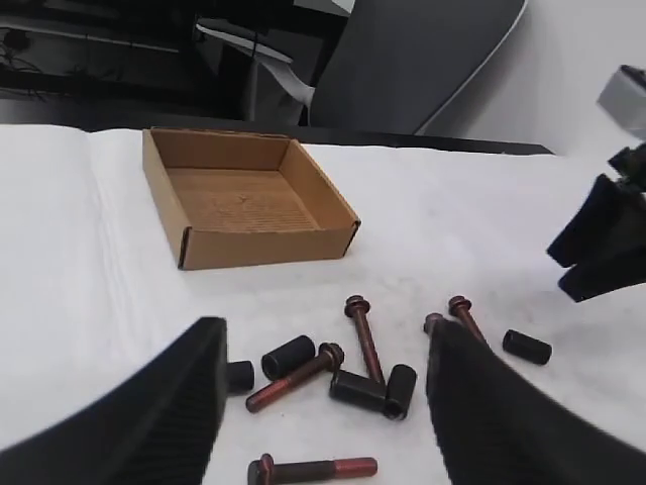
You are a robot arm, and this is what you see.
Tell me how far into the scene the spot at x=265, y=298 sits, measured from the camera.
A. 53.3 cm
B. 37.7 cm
B
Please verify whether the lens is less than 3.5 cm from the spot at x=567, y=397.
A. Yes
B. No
B
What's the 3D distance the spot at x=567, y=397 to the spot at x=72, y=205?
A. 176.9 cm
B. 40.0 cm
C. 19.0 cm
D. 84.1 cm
B
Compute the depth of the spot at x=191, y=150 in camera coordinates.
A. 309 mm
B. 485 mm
B
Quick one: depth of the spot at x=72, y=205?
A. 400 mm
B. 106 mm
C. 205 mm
A
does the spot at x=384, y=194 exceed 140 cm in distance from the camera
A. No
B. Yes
A
